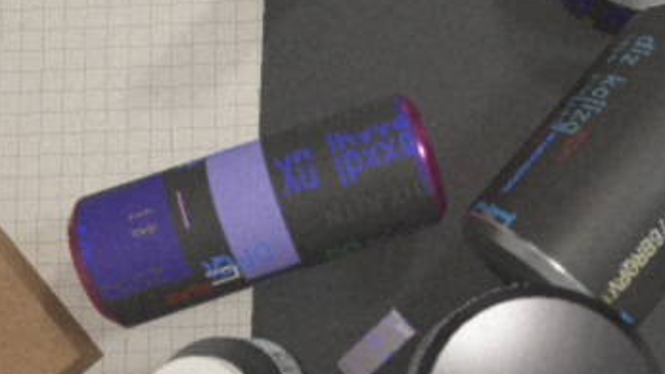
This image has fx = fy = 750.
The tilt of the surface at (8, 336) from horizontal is 0 degrees.
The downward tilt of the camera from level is 77 degrees.
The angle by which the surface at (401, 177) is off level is 23 degrees.
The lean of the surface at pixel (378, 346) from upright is 90 degrees.
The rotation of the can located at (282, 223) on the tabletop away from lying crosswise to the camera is 18 degrees.
